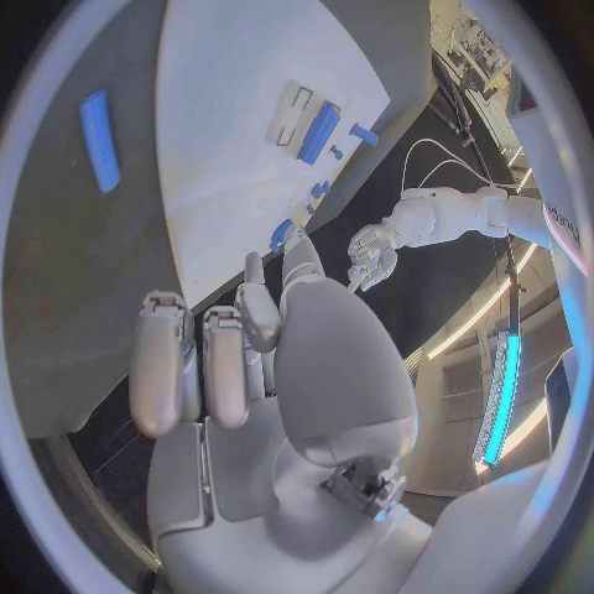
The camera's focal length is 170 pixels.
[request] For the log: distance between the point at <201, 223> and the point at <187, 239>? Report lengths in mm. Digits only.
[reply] 22
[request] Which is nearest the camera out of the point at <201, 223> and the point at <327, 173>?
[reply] point at <201, 223>
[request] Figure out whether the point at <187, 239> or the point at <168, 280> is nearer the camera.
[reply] point at <187, 239>
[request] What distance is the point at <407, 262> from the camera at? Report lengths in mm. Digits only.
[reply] 842
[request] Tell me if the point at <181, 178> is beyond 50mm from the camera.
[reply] Yes
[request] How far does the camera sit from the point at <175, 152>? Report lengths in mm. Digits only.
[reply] 87
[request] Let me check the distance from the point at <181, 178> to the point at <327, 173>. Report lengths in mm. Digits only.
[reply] 290
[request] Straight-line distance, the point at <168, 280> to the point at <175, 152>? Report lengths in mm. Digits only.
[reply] 152
